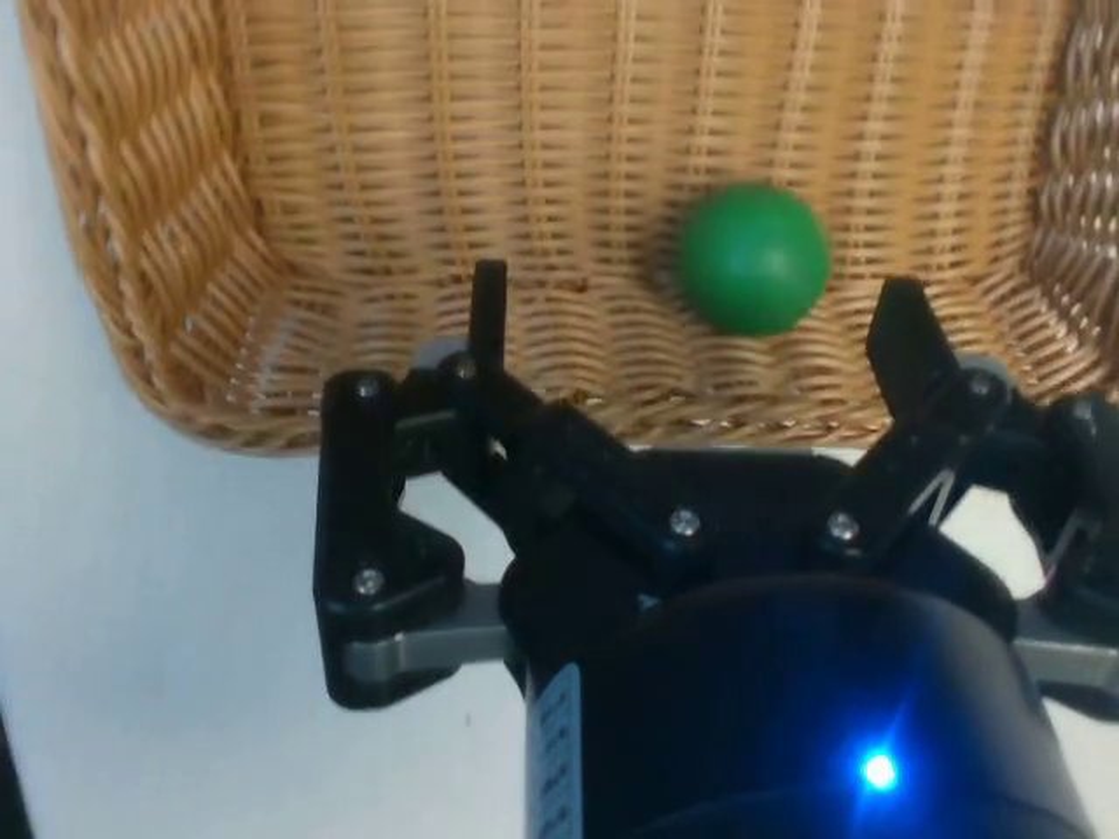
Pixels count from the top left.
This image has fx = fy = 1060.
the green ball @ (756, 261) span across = 4.4 cm
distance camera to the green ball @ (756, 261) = 30.5 cm
